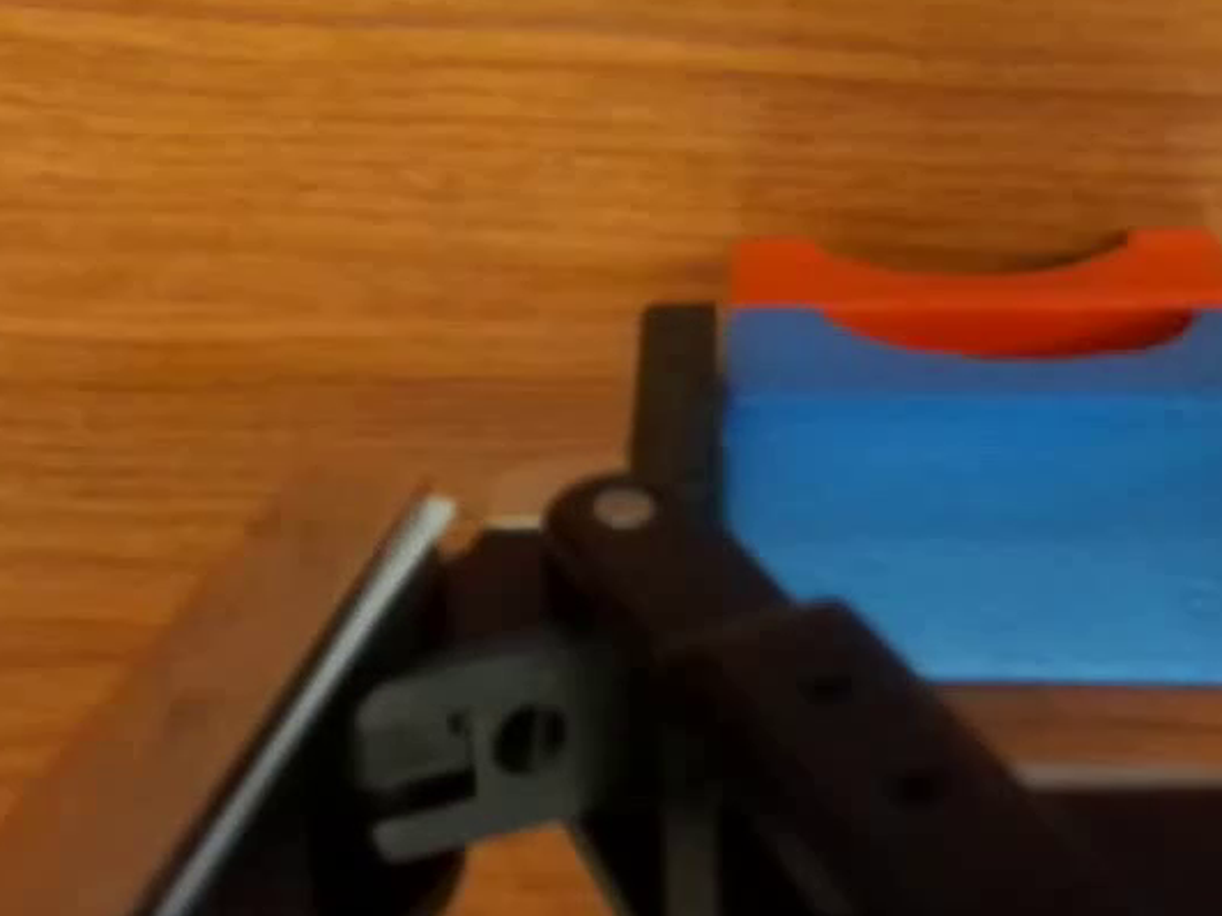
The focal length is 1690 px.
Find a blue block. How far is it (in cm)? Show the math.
Position in the image: (1071, 514)
Edges: (1043, 360), (1043, 682)
Span in the image = 682 − 360 = 322 px
Real span ≈ 3.0 cm
Distance from the camera = focal length × real span ÷ span in the image = 1690 × 3.0 ÷ 322 = 15.7 cm
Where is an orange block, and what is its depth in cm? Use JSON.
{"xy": [1112, 302], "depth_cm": 18.2}
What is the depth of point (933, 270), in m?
0.224
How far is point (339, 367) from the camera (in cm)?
23.1
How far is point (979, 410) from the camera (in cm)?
15.6
